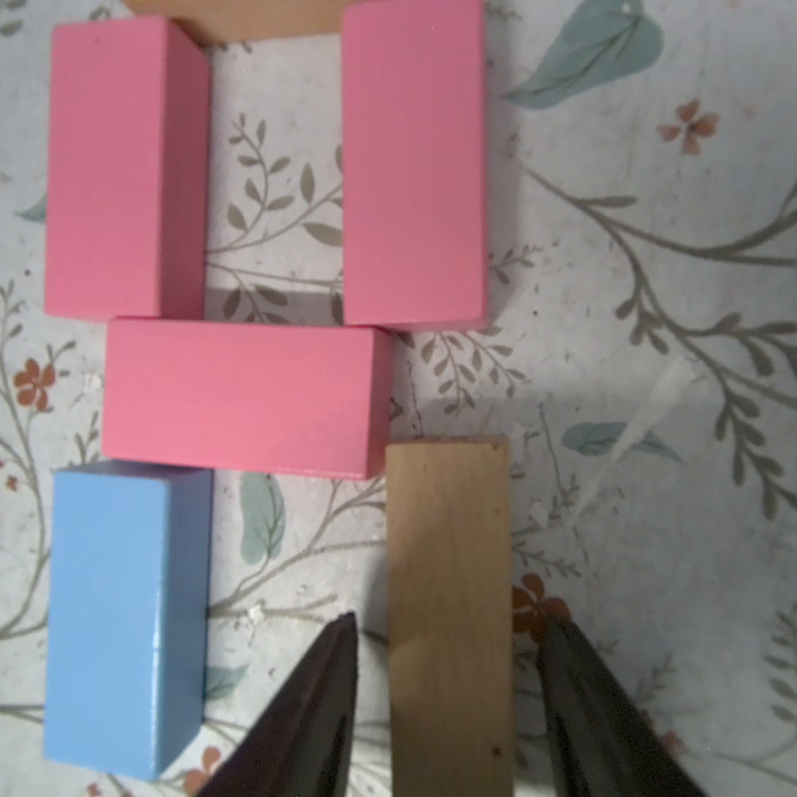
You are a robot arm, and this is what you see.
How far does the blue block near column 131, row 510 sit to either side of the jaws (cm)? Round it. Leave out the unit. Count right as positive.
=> -7
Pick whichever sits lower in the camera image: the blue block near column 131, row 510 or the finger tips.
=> the finger tips
